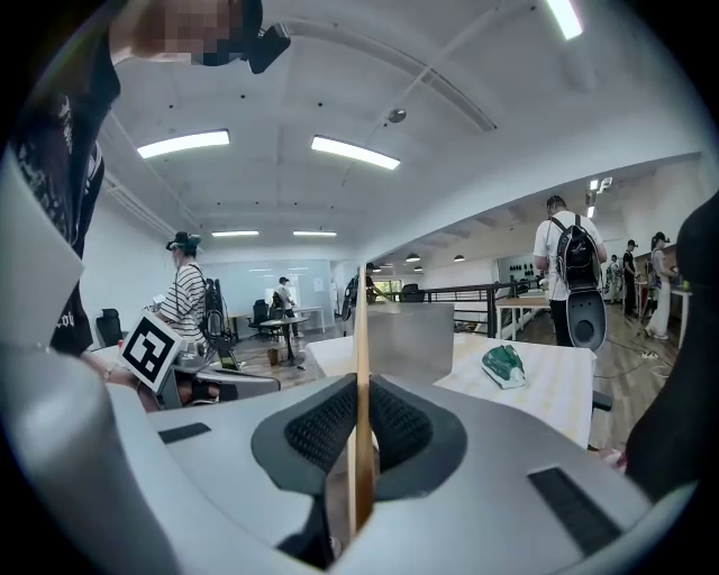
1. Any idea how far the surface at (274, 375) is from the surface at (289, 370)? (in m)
roughly 0.27 m
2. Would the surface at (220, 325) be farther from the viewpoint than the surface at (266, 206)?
no
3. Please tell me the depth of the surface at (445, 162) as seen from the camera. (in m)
roughly 2.70 m
